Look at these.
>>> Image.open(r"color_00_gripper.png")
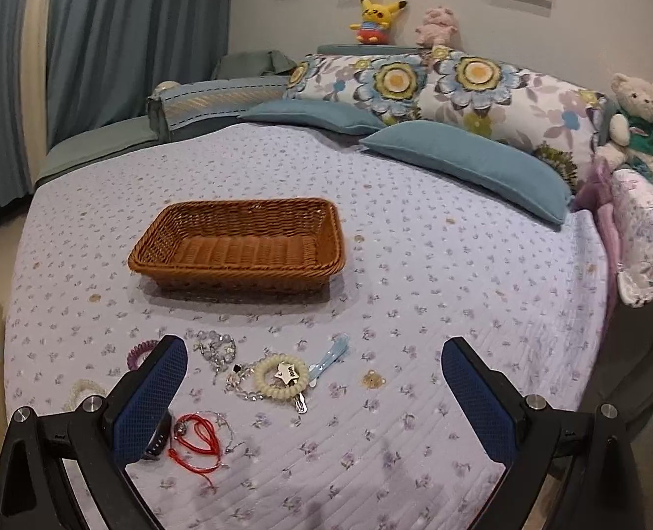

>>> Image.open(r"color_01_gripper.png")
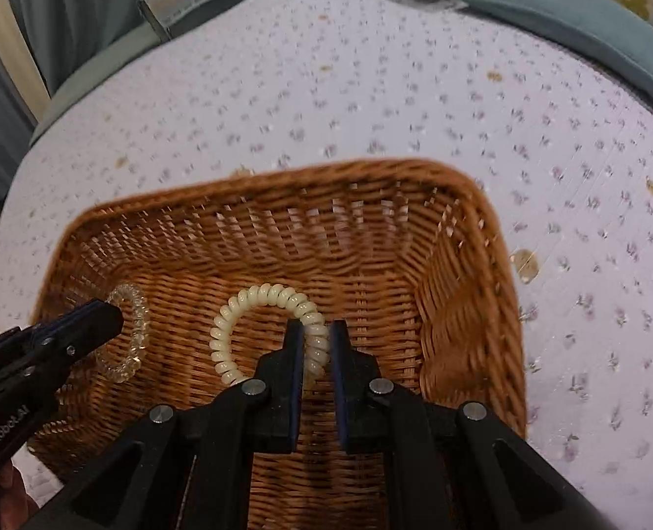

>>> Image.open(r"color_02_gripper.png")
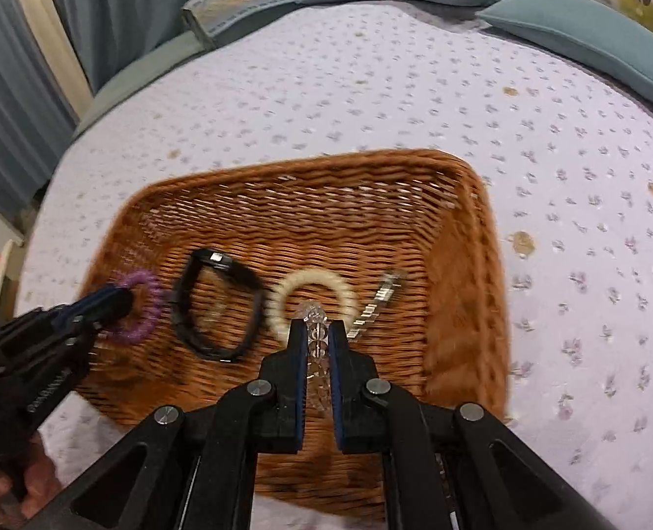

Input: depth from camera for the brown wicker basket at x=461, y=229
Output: 15.1 cm
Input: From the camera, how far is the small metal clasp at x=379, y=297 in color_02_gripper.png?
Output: 17.6 cm
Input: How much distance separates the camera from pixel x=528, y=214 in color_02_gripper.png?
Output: 19.9 cm
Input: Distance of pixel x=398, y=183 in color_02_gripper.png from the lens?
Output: 18.3 cm
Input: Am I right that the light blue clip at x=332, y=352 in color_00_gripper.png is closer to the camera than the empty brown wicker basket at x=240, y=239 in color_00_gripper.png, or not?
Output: yes
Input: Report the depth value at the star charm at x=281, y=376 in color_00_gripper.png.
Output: 27.7 cm
